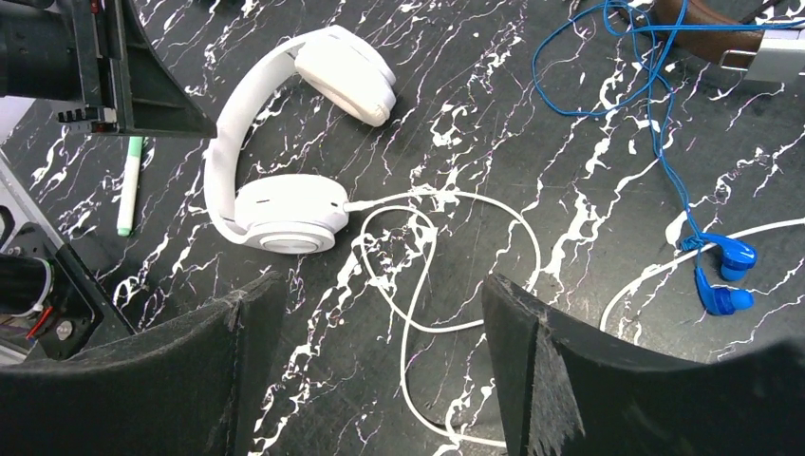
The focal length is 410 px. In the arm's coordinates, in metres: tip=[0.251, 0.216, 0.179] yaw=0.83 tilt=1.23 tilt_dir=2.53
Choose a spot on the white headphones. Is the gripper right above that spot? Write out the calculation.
White headphones: pixel (283, 218)
Where the gripper would land: (471, 326)
Offset right in the image ≈ -0.115 m
Offset up in the image ≈ 0.074 m
Image right, in the arm's axes = (cos(yaw), sin(yaw)) = (cos(0.83), sin(0.83)) = (0.675, 0.738)
Image up, in the arm's axes = (-sin(yaw), cos(yaw)) = (-0.738, 0.675)
Move = offset right * image right + offset up * image up = -0.115 * (0.675, 0.738) + 0.074 * (-0.738, 0.675) = (-0.132, -0.035) m
New position = tip + move = (0.251, 0.216) + (-0.132, -0.035) = (0.119, 0.181) m
Distance to move = sqrt((-0.132)^2 + (-0.035)^2) = 0.137 m
Lined up (within 0.02 m)? 0.137 >= 0.02, so no
